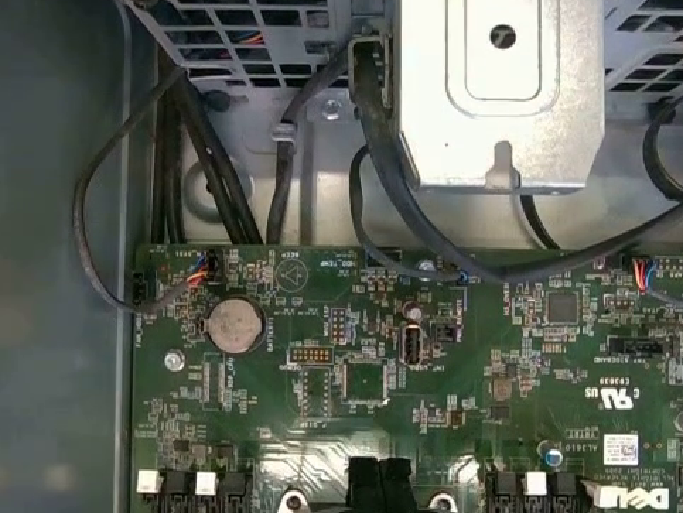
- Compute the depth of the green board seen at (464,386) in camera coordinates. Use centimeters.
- Depth: 20.9cm.
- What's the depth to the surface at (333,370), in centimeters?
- 21.1cm, roughly.
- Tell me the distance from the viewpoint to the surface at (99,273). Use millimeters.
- It's roughly 191mm from the lens.
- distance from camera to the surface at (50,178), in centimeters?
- 16.0cm from the camera.
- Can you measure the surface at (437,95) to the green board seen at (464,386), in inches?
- I get 4.7in.
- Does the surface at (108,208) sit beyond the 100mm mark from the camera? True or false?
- true
